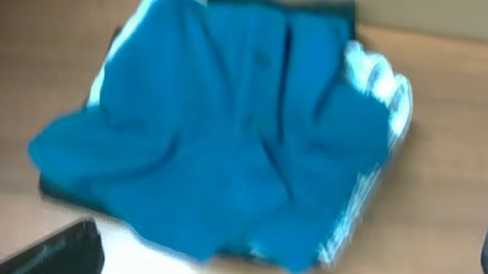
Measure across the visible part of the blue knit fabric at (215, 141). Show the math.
Real span ≈ 22.6 cm
Edge pixels: (146, 238), (306, 14)
Span in the image = √((306 - 146)² + (238 - 14)²) = 275 px
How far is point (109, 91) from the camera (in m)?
0.315
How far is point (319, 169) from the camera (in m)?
0.289
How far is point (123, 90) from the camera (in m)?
0.313
